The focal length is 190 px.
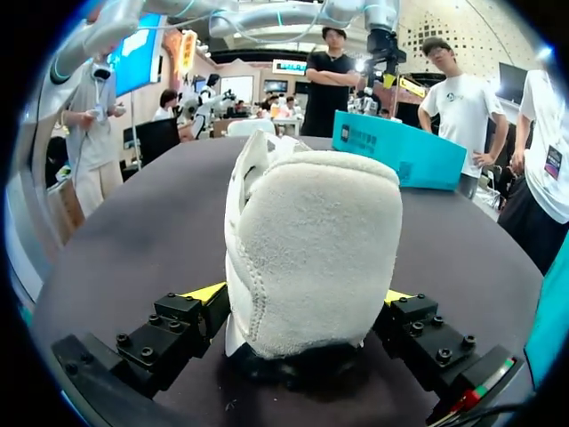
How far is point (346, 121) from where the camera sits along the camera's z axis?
0.52 meters

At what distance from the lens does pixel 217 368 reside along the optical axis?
3.34 inches

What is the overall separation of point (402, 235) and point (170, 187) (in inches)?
15.95

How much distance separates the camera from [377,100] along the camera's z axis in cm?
387.0

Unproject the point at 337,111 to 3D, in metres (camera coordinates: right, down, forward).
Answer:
(0.142, -0.375, 0.568)

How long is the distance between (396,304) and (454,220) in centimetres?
33.0

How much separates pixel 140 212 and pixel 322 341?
0.32 meters

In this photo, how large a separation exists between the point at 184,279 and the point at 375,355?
170 mm

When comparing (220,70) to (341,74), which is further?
(220,70)

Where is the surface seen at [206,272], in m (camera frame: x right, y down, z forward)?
(-0.083, 0.050, 0.154)

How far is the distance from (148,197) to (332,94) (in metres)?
1.48

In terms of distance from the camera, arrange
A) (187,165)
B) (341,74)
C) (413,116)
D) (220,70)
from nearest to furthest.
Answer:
(187,165) < (341,74) < (413,116) < (220,70)

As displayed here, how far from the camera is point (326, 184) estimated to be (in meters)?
0.05

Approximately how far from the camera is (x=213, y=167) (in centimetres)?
39.6

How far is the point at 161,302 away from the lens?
0.06 metres

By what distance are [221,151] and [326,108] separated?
3.702 feet

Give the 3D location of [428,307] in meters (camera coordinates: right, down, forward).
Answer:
(0.058, 0.039, 0.061)

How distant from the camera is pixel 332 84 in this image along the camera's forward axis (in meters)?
1.21

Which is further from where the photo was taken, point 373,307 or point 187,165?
point 187,165

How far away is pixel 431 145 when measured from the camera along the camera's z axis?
0.32m

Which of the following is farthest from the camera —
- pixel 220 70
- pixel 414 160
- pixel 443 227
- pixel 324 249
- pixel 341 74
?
pixel 220 70

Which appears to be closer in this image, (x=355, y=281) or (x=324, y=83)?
(x=355, y=281)

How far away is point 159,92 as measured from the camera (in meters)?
2.42
